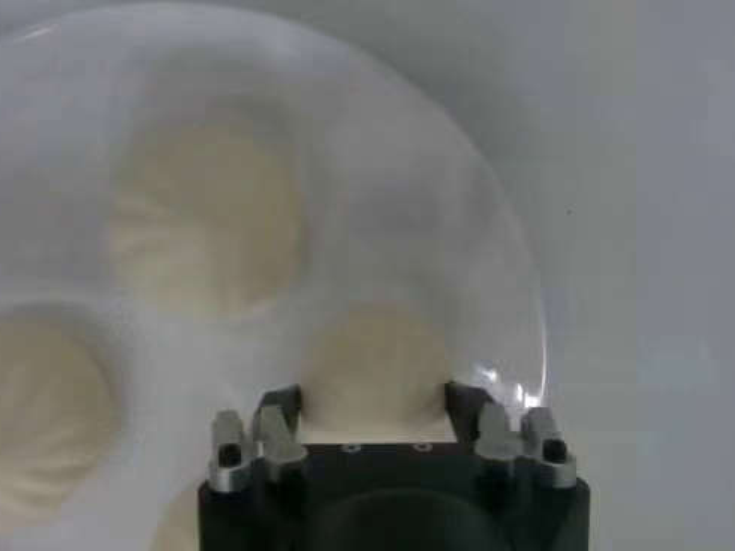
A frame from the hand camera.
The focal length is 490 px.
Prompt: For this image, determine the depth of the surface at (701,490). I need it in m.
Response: 0.307 m from the camera.

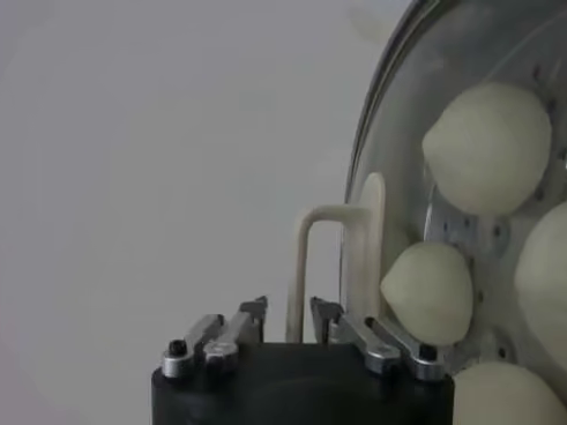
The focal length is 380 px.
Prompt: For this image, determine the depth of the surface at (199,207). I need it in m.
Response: 0.531 m from the camera.

